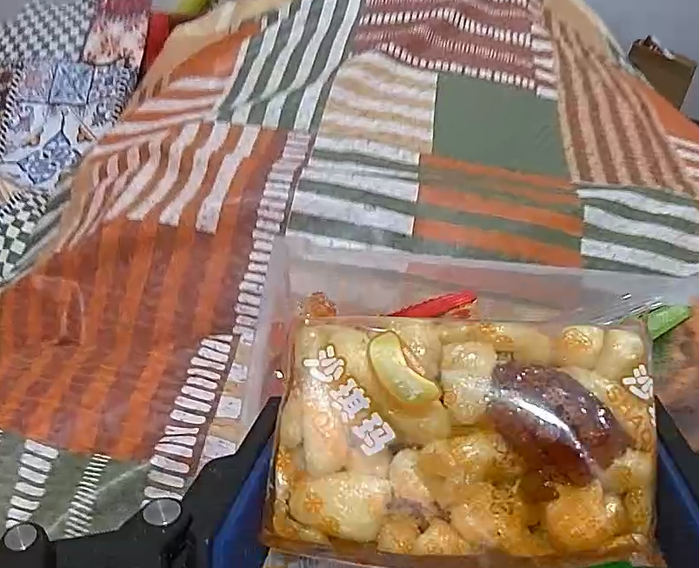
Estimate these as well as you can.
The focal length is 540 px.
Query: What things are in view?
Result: Snack packet, patchwork cover, patterned fabric, cardboard box, gripper
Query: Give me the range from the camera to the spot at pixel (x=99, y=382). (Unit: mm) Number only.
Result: 240
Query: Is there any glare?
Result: Yes, light reflects brightly off the shiny plastic, most clearly over the dark reddish-brown piece.
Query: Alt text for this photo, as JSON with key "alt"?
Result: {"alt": "A clear snack packet with white Chinese lettering held in front of a patchwork-patterned cover"}
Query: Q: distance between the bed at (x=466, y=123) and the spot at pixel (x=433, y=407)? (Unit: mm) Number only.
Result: 348
